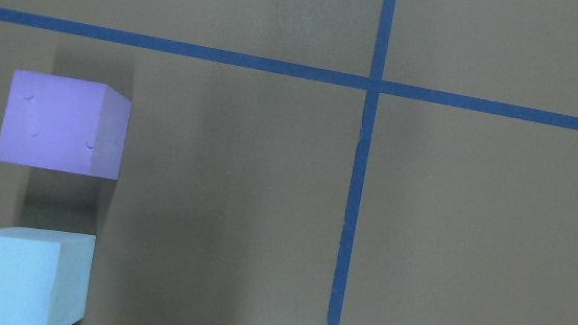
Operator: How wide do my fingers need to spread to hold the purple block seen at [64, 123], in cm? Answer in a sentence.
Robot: To fit around the purple block seen at [64, 123], the fingers should spread 8.1cm.
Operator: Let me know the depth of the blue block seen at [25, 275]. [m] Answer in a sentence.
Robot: Looking through the camera, the blue block seen at [25, 275] is about 0.291m away.
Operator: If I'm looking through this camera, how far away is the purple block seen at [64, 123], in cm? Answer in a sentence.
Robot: The camera is separated from the purple block seen at [64, 123] by 30.9cm.
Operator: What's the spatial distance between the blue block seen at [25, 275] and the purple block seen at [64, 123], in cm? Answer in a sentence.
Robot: The 3D distance between the blue block seen at [25, 275] and the purple block seen at [64, 123] comes to 9.6cm.
